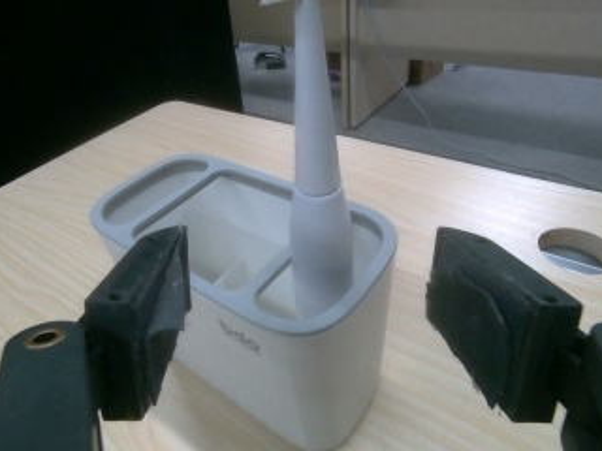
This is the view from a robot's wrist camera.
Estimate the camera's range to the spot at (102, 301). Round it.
6 cm
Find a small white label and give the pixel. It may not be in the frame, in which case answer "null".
null
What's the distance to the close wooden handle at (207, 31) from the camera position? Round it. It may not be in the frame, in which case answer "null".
null
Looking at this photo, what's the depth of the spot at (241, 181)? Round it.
23 cm
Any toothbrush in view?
yes
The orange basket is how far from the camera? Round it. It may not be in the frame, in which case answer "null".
null
